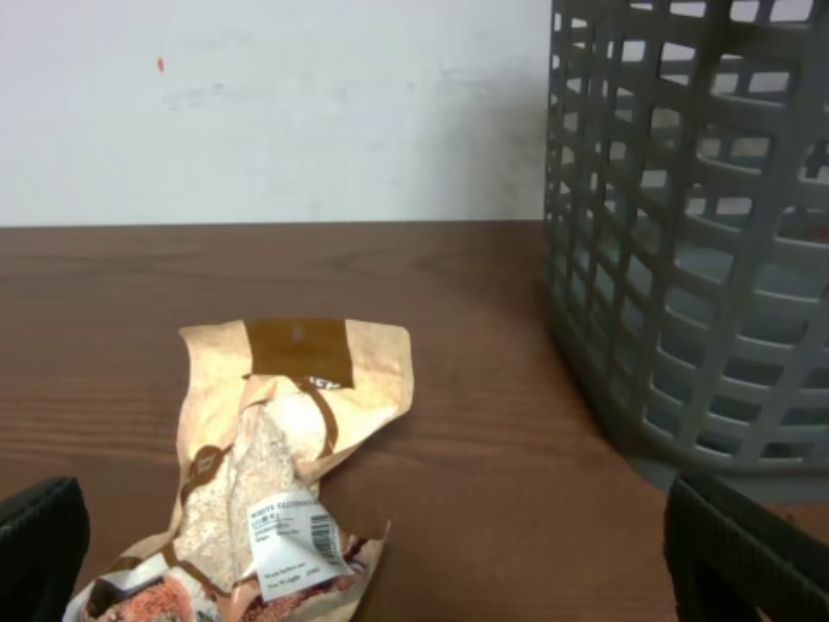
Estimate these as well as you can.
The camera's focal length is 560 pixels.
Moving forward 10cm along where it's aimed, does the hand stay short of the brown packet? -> Yes.
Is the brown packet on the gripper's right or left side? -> left
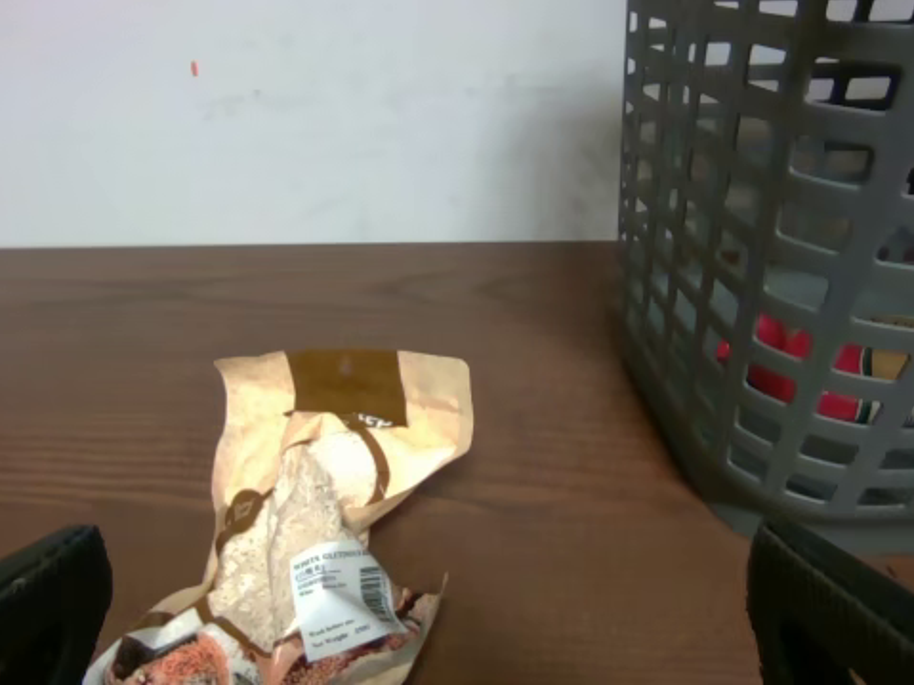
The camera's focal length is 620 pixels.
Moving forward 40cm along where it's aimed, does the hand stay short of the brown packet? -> No.
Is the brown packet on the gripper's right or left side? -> left
